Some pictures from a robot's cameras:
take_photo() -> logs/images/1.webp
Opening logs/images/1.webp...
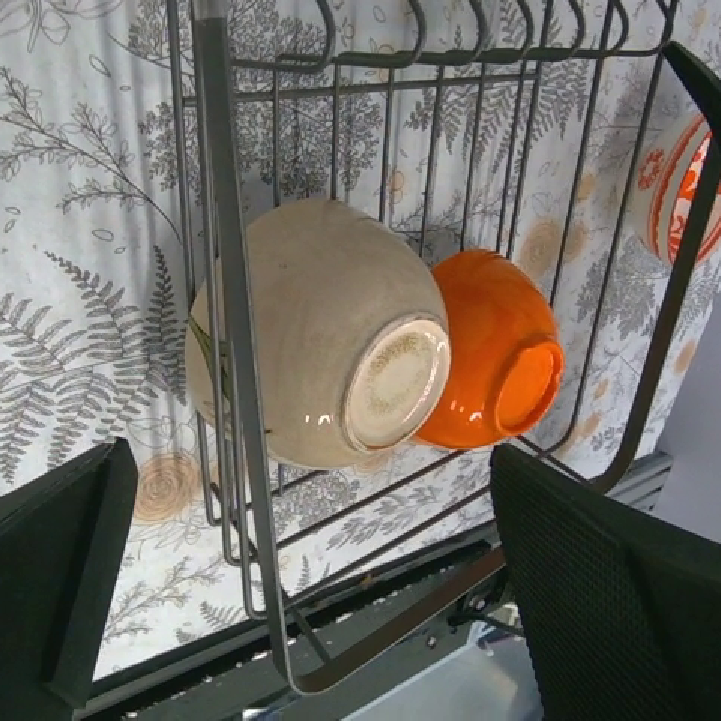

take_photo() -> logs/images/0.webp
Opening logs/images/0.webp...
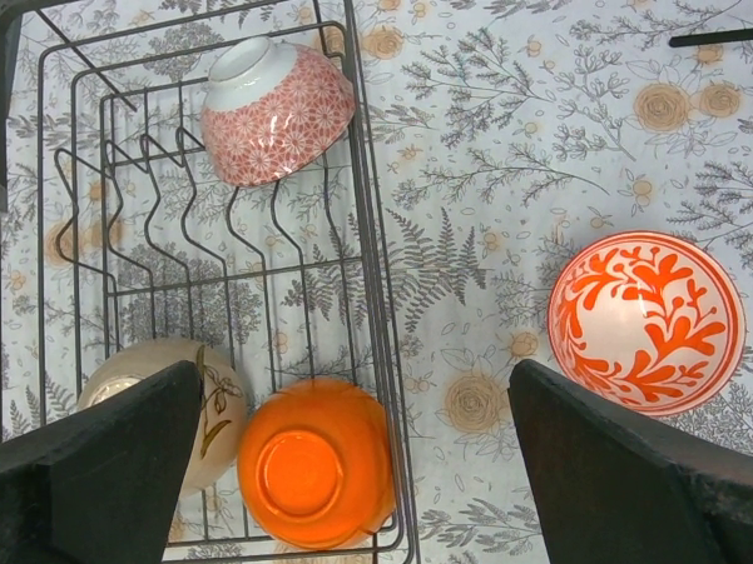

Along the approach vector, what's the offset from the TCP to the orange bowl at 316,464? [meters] 0.054 m
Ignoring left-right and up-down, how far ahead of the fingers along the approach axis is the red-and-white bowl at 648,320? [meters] 0.149 m
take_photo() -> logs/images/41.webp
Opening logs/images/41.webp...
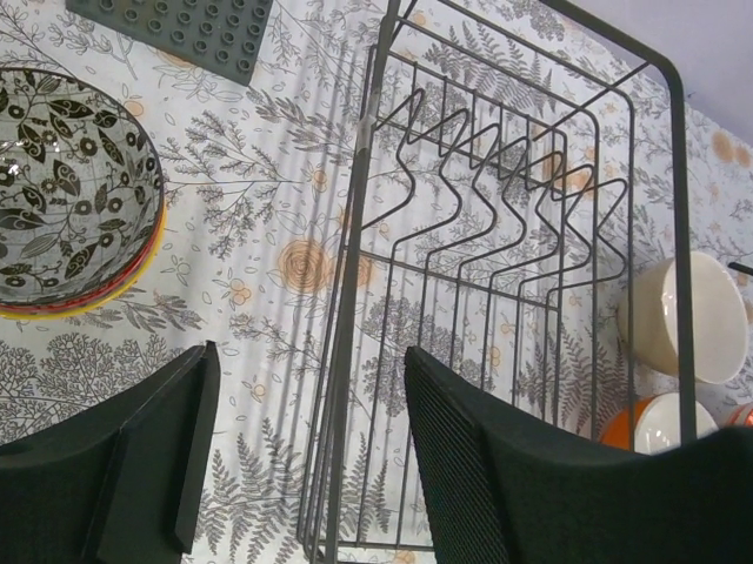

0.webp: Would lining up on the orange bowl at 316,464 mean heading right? no
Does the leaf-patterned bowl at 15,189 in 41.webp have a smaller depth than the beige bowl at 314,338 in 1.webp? no
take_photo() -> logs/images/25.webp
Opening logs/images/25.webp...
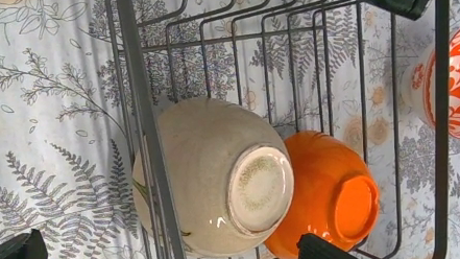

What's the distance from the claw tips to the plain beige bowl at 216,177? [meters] 0.127 m
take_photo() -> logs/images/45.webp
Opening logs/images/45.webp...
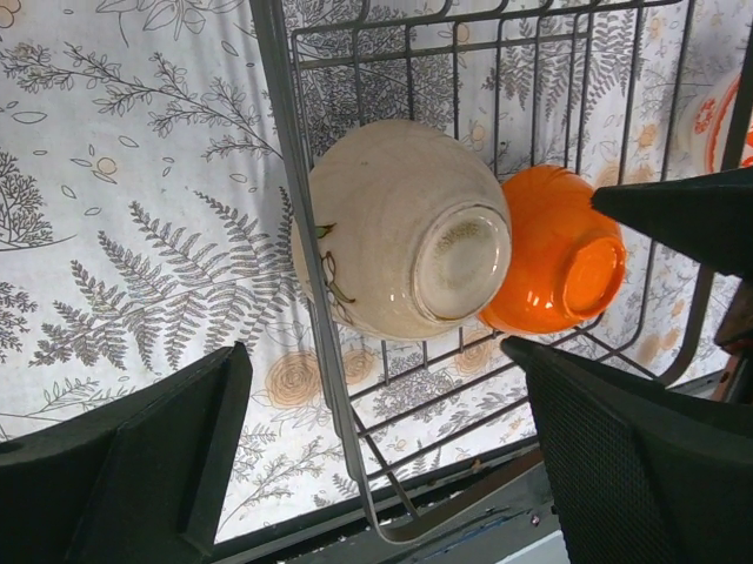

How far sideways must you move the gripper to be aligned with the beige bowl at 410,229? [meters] 0.010 m to the right
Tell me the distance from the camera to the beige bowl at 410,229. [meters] 0.221 m
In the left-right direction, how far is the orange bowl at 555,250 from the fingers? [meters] 0.098 m to the right
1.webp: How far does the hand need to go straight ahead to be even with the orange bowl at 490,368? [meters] 0.121 m
